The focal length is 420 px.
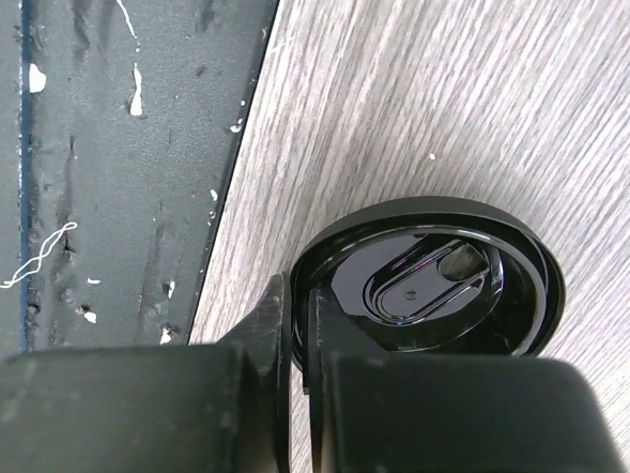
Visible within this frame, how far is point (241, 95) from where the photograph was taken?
12.1 cm

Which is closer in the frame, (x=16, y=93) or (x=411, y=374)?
(x=411, y=374)

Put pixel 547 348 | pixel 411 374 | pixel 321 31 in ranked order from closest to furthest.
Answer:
pixel 411 374 → pixel 321 31 → pixel 547 348

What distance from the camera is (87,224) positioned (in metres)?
0.139

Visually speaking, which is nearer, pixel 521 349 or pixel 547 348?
pixel 521 349

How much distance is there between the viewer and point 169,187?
0.134m

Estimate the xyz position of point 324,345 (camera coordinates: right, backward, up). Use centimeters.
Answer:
(0.2, -8.6, -2.2)

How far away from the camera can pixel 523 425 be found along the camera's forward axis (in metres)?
0.031

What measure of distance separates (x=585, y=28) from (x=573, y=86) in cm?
1.5

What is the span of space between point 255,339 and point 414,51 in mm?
89

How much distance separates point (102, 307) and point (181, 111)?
82 millimetres

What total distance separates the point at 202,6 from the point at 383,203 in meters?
0.076

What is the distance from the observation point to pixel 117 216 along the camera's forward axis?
138mm

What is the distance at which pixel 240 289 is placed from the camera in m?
0.155

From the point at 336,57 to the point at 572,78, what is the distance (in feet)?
0.230

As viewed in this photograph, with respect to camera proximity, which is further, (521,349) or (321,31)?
(521,349)

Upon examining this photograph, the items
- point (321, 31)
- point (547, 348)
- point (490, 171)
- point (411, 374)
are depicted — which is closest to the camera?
point (411, 374)

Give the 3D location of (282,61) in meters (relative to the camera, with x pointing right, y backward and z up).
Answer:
(-0.009, -0.117, 0.049)

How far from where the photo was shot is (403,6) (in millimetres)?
111

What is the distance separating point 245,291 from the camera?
15.5cm

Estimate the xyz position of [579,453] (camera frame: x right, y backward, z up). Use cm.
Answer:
(1.9, -3.0, -1.6)

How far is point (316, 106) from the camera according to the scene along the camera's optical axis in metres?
0.123

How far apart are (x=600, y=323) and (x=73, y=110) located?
0.207 metres
